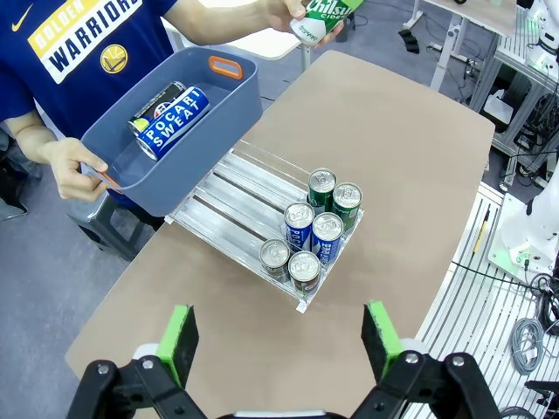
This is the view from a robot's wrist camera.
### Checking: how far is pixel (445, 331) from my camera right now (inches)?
26.0 in

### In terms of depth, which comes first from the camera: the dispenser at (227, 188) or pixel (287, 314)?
pixel (287, 314)

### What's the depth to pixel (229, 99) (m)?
0.425 m

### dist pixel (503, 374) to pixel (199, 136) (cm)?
87.8 cm

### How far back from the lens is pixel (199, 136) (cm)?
41.9 cm

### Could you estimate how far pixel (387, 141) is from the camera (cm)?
75.7 cm

